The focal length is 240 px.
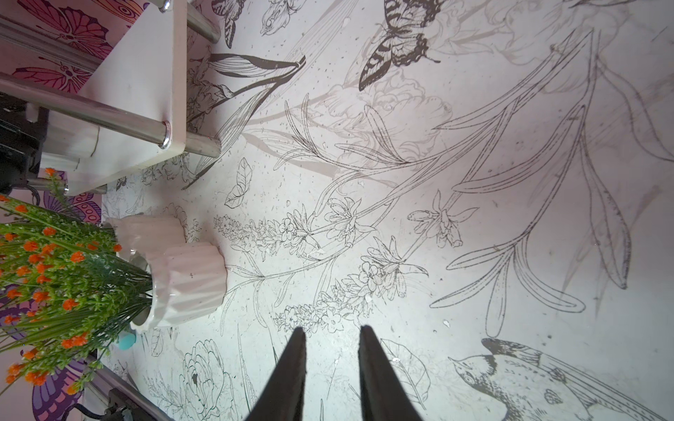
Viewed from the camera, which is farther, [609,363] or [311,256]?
[311,256]

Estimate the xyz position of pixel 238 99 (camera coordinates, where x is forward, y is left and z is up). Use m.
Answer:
(0.310, 0.120, 0.130)

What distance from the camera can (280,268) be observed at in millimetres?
257

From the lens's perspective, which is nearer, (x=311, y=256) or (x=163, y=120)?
(x=311, y=256)

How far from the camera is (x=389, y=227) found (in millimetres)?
194

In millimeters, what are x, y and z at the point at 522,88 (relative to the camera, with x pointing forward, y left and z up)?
(151, -123, 70)

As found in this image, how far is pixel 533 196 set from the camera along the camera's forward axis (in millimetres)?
146

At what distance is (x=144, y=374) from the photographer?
42.4cm

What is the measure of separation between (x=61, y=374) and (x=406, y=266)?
34.67 inches

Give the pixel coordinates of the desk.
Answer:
[474,255]

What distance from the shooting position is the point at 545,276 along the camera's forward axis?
0.464ft

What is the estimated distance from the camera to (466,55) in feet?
0.556

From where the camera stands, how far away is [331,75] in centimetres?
23.2

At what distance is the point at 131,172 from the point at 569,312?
495 mm

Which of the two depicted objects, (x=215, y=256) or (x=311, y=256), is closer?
(x=311, y=256)

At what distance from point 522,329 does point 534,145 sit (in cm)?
10.6

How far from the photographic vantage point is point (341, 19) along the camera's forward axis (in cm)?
22.9

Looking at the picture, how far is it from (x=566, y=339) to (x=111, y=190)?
2.548ft
